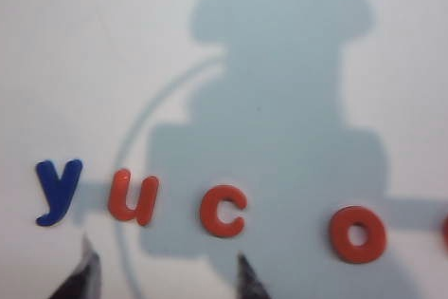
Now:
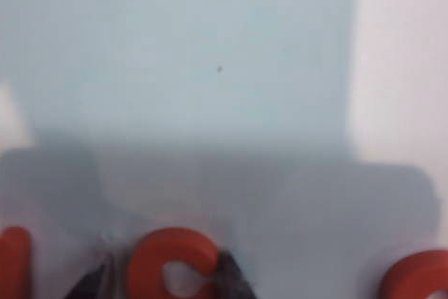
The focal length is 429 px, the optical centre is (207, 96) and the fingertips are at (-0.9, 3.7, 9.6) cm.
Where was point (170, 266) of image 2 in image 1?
[222, 204]
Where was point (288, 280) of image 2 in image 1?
[279, 218]
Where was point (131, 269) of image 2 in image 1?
[204, 202]
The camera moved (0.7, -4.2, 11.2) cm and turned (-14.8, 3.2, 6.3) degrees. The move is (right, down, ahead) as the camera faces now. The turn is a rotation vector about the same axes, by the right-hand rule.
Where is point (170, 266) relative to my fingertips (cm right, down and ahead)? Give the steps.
In image 1: (222, 204)
Lens distortion: small
Without the rotation = (222, 204) rotated by (14.8, -3.2, -6.3) degrees = (203, 90)
Disparity in y = 90 - 266 = -176 px
Pixels from centre = 90 - 96 = -6 px
Depth = (focal length * move down - pixels from centre * move ahead) / disparity = (429 * (-4.2) - (-6) * 11.2) / (-176) = (-1801.8 - (-67.2)) / (-176) = -1734.6 / (-176) = 9.9 cm
Right of the camera = (x - centre x) * depth / focal length = (170 - 207) * 9.9 / 429 = -0.9 cm
Down from the camera = (y - centre y) * depth / focal length = (266 - 96) * 9.9 / 429 = 3.9 cm
Offset = (right, down, depth) - fingertips = (-0.9, 3.9, 9.9) - (-0.9, 3.7, 9.6) = (0.0, 0.2, 0.3) cm
Would closing now pinch that exact spot? yes
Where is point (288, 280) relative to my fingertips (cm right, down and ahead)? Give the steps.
In image 1: (279, 218)
Lens distortion: small
Without the rotation = (279, 218) rotated by (14.8, -3.2, -6.3) degrees = (259, 97)
Disparity in y = 97 - 280 = -183 px
Pixels from centre = 97 - 96 = 1 px
Depth = (focal length * move down - pixels from centre * move ahead) / disparity = (429 * (-4.2) - 1 * 11.2) / (-183) = (-1801.8 - 11.2) / (-183) = -1813 / (-183) = 9.9 cm
Right of the camera = (x - centre x) * depth / focal length = (288 - 207) * 9.9 / 429 = 1.9 cm
Down from the camera = (y - centre y) * depth / focal length = (280 - 96) * 9.9 / 429 = 4.2 cm
Offset = (right, down, depth) - fingertips = (1.9, 4.2, 9.9) - (-0.9, 3.7, 9.6) = (2.8, 0.5, 0.3) cm
Would closing now pinch that exact spot? maybe
